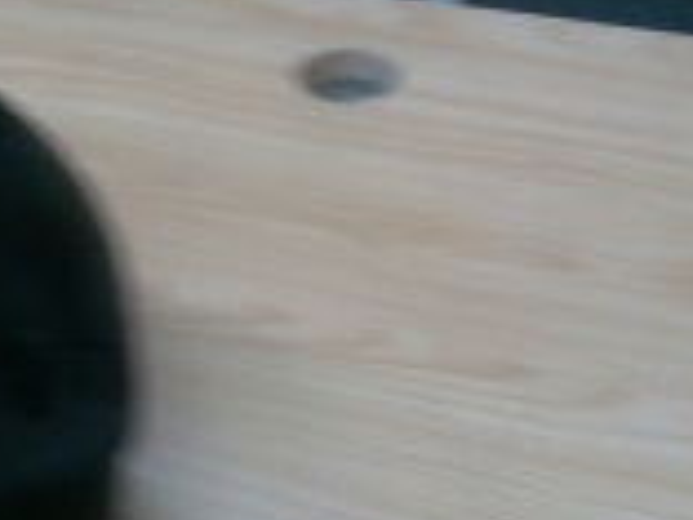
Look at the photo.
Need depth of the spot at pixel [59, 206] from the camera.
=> 8.3 inches
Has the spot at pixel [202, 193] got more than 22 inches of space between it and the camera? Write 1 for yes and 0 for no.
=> 0
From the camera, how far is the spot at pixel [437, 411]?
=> 12.8 inches
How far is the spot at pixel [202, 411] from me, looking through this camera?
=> 12.6 inches
